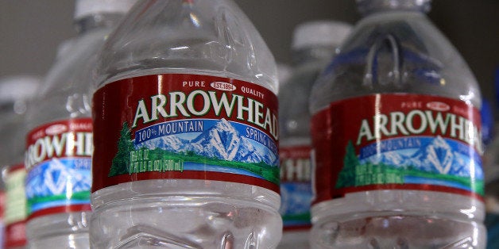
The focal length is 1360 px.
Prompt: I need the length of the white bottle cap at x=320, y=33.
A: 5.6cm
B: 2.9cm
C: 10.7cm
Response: B

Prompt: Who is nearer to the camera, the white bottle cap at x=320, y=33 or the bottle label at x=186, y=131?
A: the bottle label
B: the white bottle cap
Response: A

